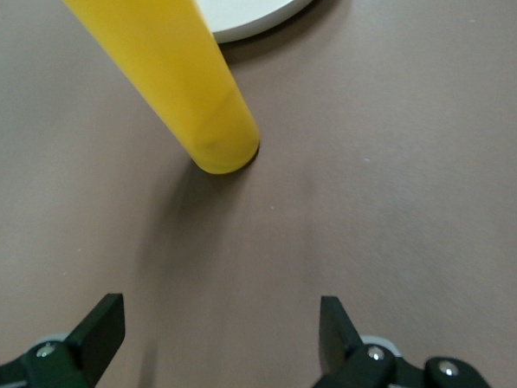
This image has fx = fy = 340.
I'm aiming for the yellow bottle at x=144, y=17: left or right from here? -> Left.
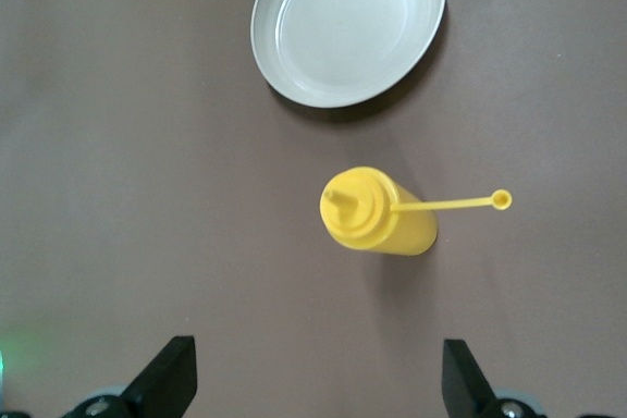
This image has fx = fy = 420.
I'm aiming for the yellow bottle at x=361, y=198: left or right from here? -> Right.
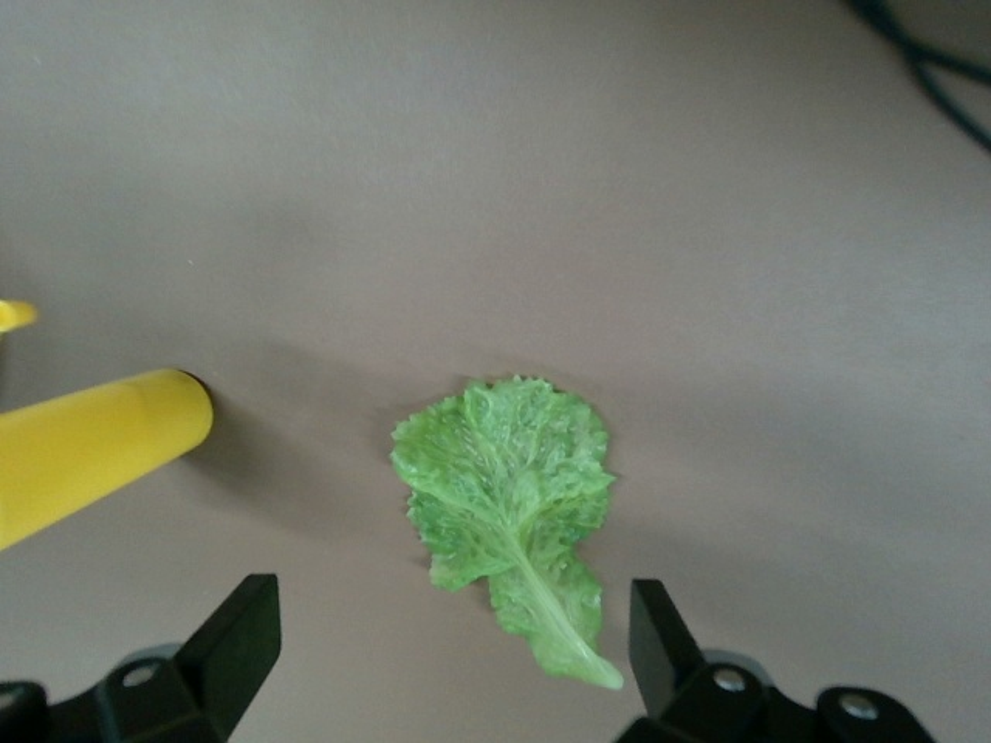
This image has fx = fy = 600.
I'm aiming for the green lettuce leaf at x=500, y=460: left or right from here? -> Right.
